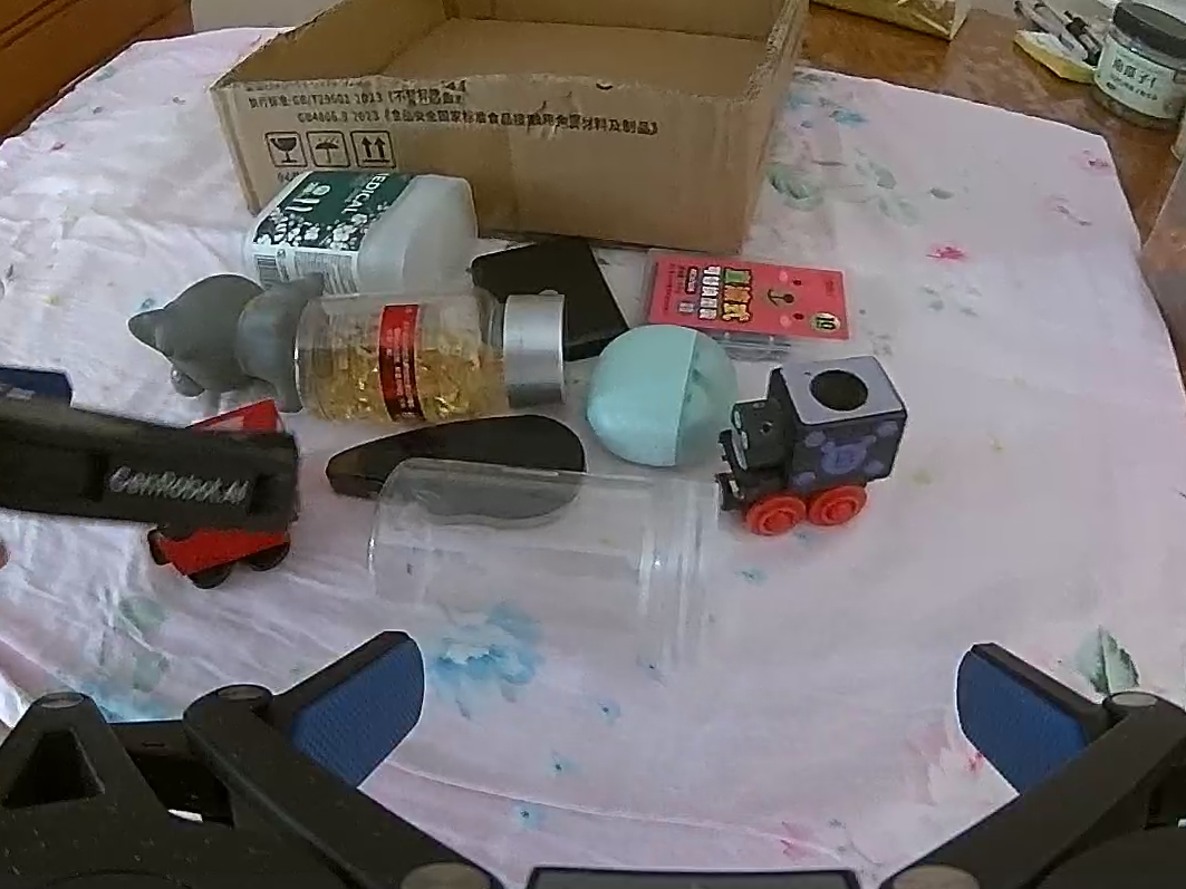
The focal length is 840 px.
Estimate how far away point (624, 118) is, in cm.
29.8
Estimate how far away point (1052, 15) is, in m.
0.619
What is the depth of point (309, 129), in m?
0.319
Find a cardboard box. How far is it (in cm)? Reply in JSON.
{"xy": [599, 87], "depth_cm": 28.9}
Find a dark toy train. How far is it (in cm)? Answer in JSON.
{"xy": [804, 450], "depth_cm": 23.5}
